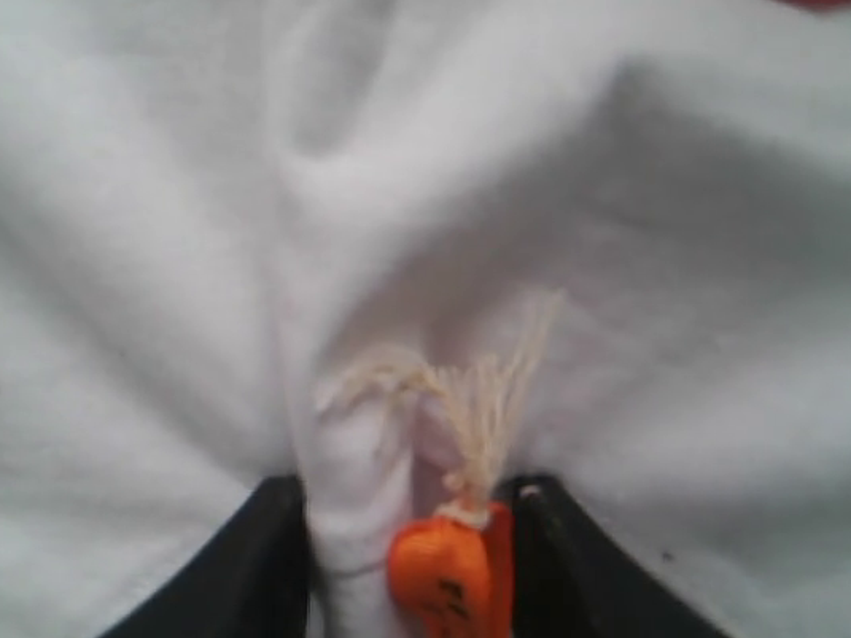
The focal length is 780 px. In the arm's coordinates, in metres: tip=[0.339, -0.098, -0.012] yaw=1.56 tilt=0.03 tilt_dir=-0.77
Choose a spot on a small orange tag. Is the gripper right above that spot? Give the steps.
Small orange tag: at (449, 608)
Spot straight below the gripper: (418, 536)
Offset right in the picture ~ 0.004 m
Offset up in the picture ~ 0.000 m
Picture right, in the arm's axes = (cos(yaw), sin(yaw)) = (cos(1.56), sin(1.56)) = (0.011, 1.000)
Picture up, in the arm's axes = (-sin(yaw), cos(yaw)) = (-1.000, 0.011)
Move = offset right * picture right + offset up * picture up = 0.004 * (0.011, 1.000) + 0.000 * (-1.000, 0.011) = (0.000, 0.004) m
Target = tip + move = (0.339, -0.098) + (0.000, 0.004) = (0.339, -0.094) m
Distance to move = sqrt(0.000**2 + 0.004**2) = 0.004 m
Lined up (within 0.02 m)? 0.004 < 0.02, so yes
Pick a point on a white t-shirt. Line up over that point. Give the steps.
White t-shirt: at (110, 266)
Spot straight below the gripper: (418, 536)
Offset right in the picture ~ -0.042 m
Offset up in the picture ~ 0.042 m
Picture right, in the arm's axes = (cos(yaw), sin(yaw)) = (cos(1.56), sin(1.56)) = (0.011, 1.000)
Picture up, in the arm's axes = (-sin(yaw), cos(yaw)) = (-1.000, 0.011)
Move = offset right * picture right + offset up * picture up = -0.042 * (0.011, 1.000) + 0.042 * (-1.000, 0.011) = (-0.042, -0.042) m
Target = tip + move = (0.339, -0.098) + (-0.042, -0.042) = (0.297, -0.140) m
Distance to move = sqrt((-0.042)**2 + (-0.042)**2) = 0.059 m
Lined up already (within 0.02 m)? 0.059 >= 0.02, so no
